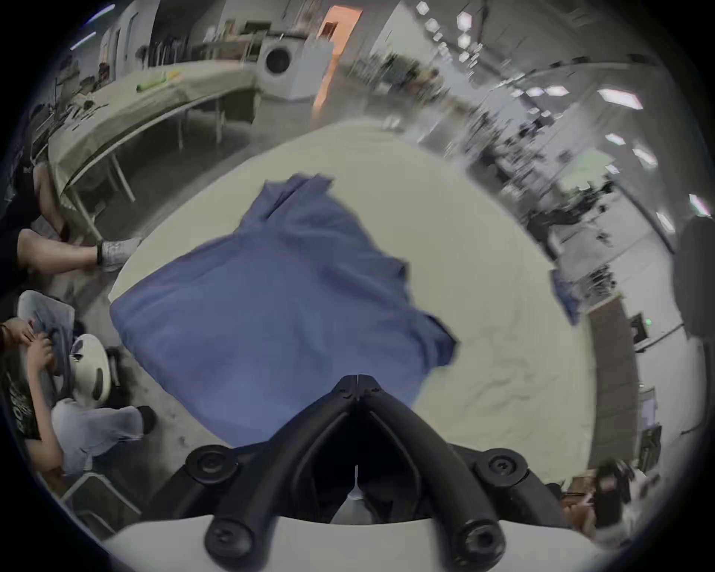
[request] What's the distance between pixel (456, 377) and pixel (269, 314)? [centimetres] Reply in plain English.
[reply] From pixel (456, 377) to pixel (269, 314) it is 29.4 cm.
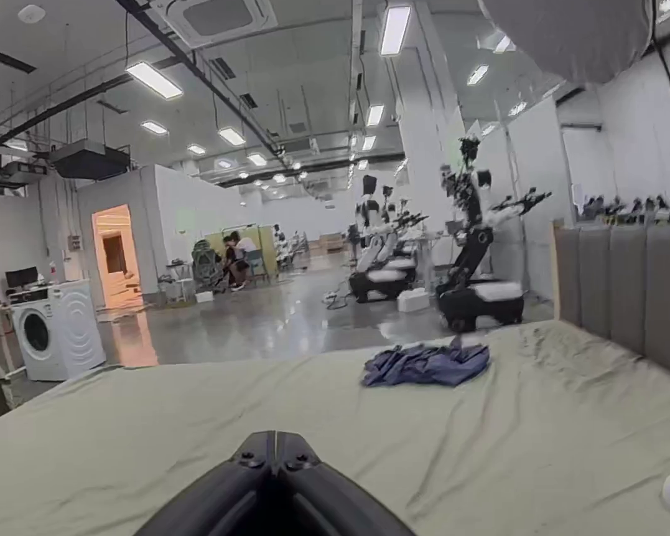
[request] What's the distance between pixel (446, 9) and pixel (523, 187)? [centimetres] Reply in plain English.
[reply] From pixel (446, 9) to pixel (523, 187) it is 511.8 cm.
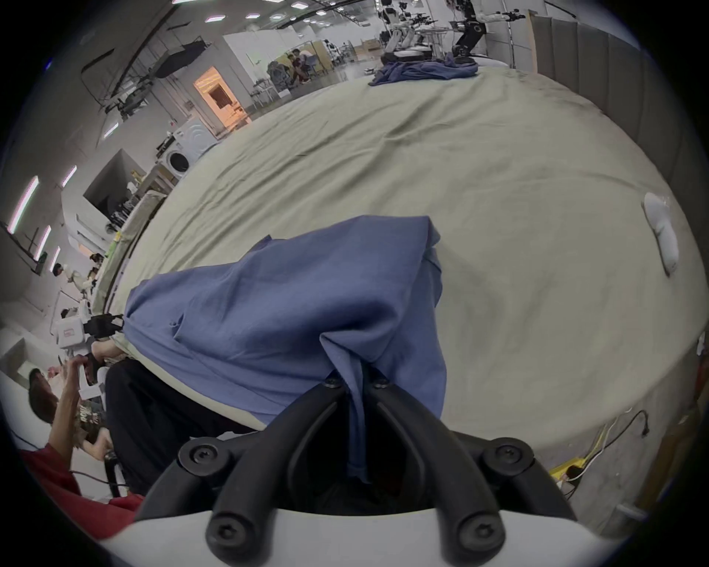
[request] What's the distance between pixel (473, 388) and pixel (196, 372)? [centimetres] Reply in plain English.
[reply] From pixel (473, 388) to pixel (196, 372) it is 21.4 cm.
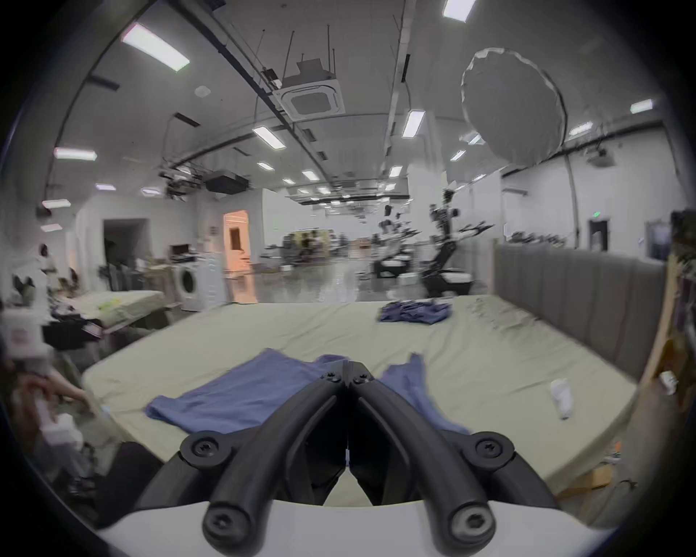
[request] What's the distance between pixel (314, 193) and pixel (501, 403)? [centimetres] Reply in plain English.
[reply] From pixel (314, 193) to pixel (501, 403) it is 915.3 cm.
